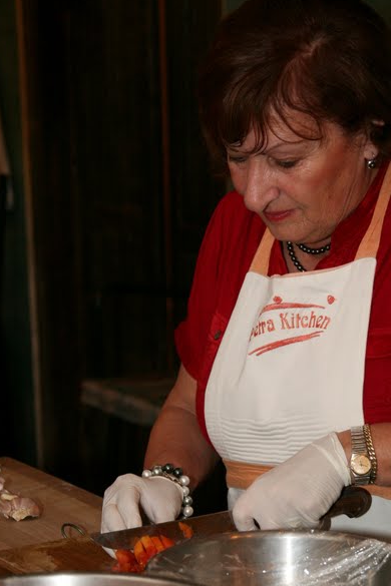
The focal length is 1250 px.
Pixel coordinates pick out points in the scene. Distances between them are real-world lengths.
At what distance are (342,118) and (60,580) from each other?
0.92 meters

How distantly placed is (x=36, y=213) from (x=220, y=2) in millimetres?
1466

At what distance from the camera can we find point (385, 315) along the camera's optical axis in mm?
2063

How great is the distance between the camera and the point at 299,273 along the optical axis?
220 centimetres

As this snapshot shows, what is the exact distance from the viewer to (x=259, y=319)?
220 centimetres

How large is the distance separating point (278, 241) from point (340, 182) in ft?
0.74

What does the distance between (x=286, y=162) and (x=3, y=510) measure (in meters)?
0.82

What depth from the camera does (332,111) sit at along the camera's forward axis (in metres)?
1.98

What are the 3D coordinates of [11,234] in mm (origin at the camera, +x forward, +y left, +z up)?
(5788, 841, 264)

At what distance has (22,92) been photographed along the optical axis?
559 centimetres

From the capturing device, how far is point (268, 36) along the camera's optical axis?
1.97 meters

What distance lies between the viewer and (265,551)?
60.7 inches

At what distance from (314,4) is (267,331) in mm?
556

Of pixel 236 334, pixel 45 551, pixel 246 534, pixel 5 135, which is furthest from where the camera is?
pixel 5 135

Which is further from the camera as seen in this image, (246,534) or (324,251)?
(324,251)

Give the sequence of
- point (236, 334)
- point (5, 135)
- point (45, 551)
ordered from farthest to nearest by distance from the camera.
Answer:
point (5, 135)
point (236, 334)
point (45, 551)

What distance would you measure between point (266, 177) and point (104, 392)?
8.05 ft

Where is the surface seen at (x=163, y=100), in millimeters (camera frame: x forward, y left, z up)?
(5288, 130, 800)

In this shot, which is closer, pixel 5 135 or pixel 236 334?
pixel 236 334

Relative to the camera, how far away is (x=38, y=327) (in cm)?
574

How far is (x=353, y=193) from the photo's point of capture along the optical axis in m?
2.10

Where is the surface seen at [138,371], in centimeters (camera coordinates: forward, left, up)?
(566, 26, -35)

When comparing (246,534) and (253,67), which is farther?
(253,67)
